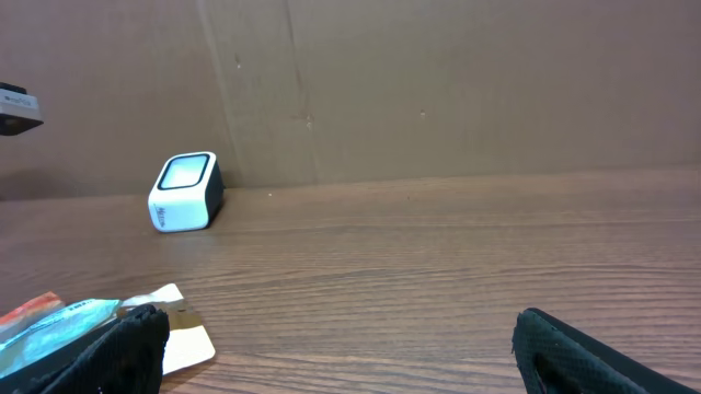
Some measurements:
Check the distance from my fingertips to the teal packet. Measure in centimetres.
34.3
